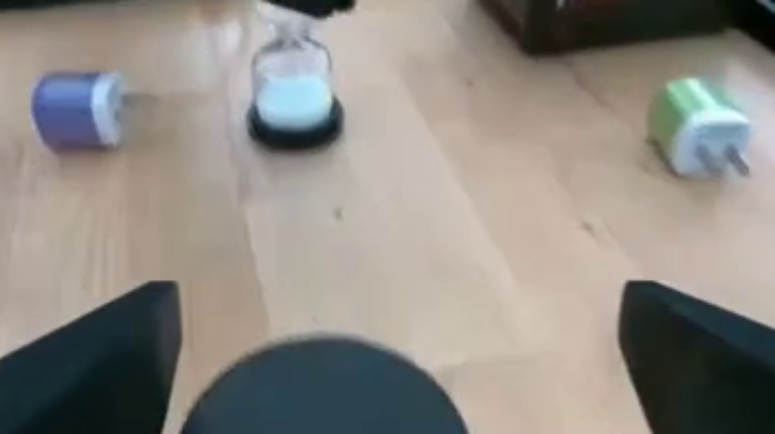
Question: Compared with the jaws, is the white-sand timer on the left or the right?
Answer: Left.

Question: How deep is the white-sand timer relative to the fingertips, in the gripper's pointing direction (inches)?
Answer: About 8.6 inches.

